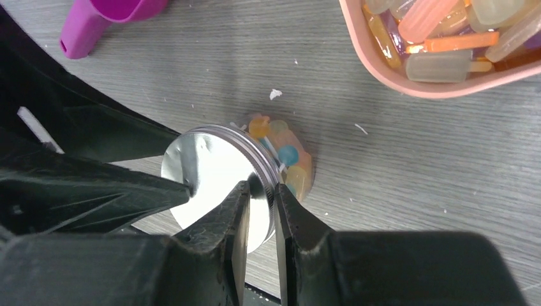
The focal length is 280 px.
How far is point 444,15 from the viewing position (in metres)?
0.125

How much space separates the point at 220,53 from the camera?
0.212m

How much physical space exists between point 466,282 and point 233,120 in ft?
0.672

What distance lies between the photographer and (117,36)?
26.3 centimetres

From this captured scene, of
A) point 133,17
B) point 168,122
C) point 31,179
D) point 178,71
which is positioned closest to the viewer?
point 31,179

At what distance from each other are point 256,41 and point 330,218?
0.140 m

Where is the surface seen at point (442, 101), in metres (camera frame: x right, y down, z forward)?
(0.096, -0.030, 0.150)

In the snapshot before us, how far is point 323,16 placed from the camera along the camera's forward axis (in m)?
0.167

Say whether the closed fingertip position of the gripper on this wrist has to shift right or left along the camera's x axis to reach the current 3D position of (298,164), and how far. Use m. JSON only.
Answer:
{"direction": "right", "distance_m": 0.024}

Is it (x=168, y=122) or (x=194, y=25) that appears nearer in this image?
(x=194, y=25)

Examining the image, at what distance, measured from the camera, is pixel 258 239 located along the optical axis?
6.22 inches

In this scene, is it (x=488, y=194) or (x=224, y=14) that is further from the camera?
(x=224, y=14)

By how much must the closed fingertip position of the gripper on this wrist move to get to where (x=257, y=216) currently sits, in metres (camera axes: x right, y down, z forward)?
(-0.002, 0.015, 0.005)

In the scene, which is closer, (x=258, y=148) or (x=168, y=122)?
(x=258, y=148)

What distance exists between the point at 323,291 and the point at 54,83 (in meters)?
0.167

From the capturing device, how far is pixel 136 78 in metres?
0.269

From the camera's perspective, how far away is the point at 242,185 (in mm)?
139

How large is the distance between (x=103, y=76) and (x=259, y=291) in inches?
10.97

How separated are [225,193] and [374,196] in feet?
0.327

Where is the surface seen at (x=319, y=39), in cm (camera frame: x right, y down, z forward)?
(3.3, -7.3, 17.3)

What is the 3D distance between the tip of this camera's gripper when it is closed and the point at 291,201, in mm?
38

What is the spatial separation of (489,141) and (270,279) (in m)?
0.205

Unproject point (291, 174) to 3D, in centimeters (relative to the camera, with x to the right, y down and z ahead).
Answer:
(1.6, 1.2, 17.9)

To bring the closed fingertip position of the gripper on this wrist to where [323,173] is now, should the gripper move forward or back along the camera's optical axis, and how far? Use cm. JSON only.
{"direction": "forward", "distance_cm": 5.0}

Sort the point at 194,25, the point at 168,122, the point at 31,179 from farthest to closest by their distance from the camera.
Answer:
the point at 168,122 > the point at 194,25 > the point at 31,179

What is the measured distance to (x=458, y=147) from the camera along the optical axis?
0.153 meters

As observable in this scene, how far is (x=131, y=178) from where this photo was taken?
14.4 centimetres
